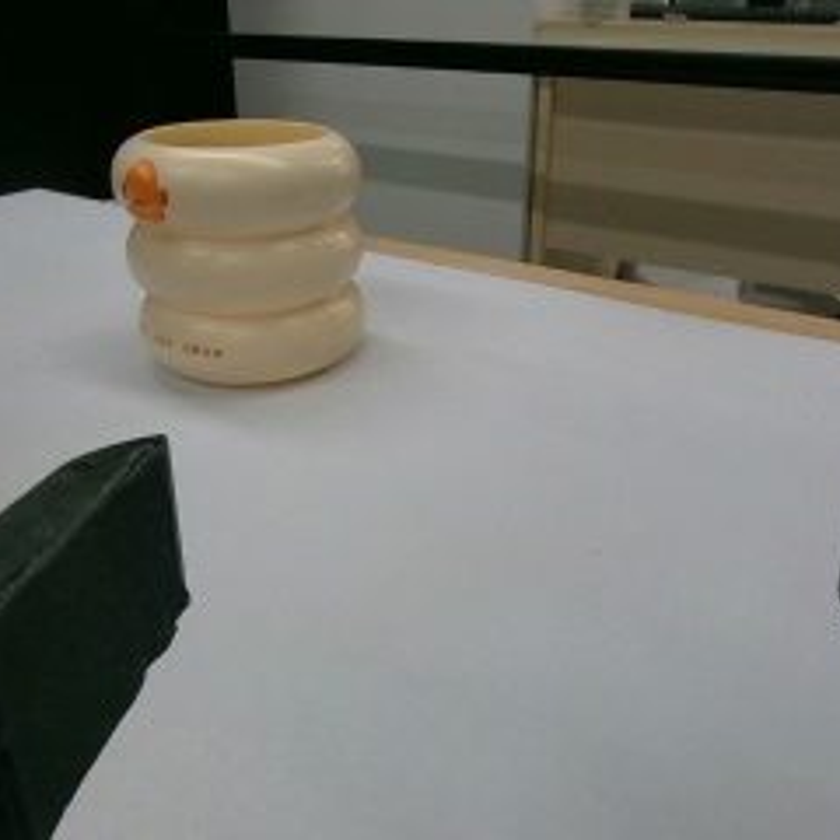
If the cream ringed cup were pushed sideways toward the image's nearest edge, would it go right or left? left
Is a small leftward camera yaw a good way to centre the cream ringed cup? yes
